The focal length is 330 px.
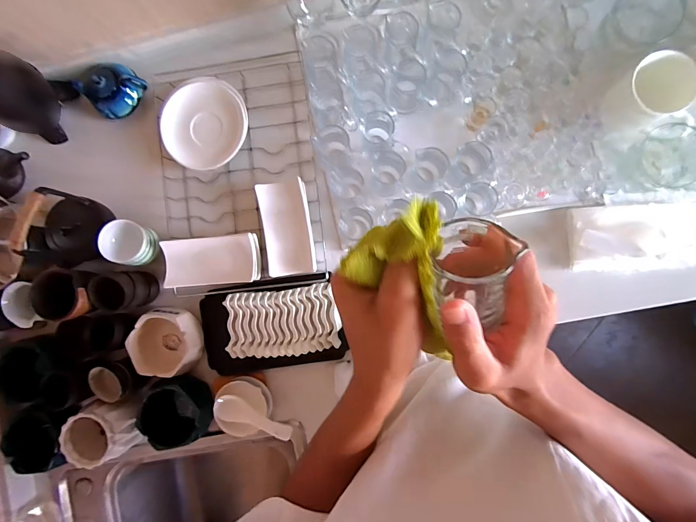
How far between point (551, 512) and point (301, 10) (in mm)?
630

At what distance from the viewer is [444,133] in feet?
1.864

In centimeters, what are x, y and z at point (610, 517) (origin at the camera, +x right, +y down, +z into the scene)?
(16.4, 16.0, 20.9)

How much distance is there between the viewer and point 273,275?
20.98 inches

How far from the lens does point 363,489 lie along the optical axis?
0.818 feet

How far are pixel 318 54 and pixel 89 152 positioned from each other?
476 millimetres

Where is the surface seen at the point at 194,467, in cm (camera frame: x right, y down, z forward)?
(-36.6, 49.0, 79.0)

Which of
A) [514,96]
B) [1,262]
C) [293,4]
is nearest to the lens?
[293,4]

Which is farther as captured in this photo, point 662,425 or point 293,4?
point 662,425

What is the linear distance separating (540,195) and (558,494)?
465 millimetres

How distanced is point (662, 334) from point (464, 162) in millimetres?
1517

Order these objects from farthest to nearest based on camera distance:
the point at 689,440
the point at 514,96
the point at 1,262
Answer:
the point at 689,440 > the point at 1,262 > the point at 514,96

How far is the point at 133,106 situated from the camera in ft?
1.932

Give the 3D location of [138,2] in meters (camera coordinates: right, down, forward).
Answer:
(-0.319, -0.394, 0.506)

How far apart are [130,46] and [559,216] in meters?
0.771

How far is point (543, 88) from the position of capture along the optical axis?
513 millimetres

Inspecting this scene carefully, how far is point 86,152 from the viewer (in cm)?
63.2

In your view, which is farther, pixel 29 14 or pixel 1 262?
pixel 1 262

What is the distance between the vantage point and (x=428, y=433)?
28.3 cm

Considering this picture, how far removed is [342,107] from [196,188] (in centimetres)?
29.7

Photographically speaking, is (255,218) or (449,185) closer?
(449,185)

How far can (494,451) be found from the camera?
262mm

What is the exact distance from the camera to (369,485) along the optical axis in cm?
25.1
